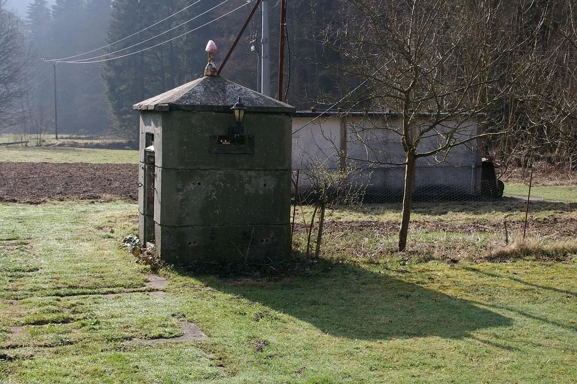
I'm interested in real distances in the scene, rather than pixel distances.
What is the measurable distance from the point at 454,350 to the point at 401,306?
1597 millimetres

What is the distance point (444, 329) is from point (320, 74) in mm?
34077

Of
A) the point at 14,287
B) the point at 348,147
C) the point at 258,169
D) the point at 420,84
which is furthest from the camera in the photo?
the point at 348,147

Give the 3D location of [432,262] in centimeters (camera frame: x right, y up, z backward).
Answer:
(233, -114, -952)

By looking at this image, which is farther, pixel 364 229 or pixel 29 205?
pixel 29 205

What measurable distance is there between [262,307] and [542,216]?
1023cm

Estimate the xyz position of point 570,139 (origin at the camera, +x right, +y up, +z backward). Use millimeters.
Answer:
(5248, 968, -10977)

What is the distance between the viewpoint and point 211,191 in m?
8.79

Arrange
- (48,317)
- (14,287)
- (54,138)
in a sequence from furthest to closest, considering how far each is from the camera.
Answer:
(54,138) > (14,287) > (48,317)

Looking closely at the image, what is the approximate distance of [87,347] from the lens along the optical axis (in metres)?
5.32

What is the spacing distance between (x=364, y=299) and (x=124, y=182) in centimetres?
1681

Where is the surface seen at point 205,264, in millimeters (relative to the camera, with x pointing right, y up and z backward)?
(-1227, -1068, -8750)

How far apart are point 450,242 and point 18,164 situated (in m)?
24.3

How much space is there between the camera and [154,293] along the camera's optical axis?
746cm

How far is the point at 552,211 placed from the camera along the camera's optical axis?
15.7 meters

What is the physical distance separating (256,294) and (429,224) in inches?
271

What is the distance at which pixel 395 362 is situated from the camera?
514 cm

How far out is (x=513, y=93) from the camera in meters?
9.88

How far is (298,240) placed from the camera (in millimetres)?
10836

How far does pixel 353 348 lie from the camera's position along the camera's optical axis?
552 cm

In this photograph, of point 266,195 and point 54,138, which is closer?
point 266,195

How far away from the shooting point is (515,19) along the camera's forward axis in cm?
2011

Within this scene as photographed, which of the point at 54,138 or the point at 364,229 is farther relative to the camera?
the point at 54,138
